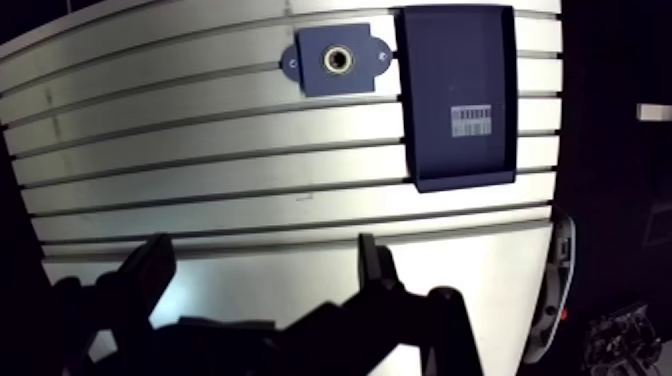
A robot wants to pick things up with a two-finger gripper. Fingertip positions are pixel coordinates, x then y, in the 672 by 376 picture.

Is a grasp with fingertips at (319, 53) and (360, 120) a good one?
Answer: No

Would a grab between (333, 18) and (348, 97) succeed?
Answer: Yes

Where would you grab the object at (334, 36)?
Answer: [[323, 19], [330, 100]]

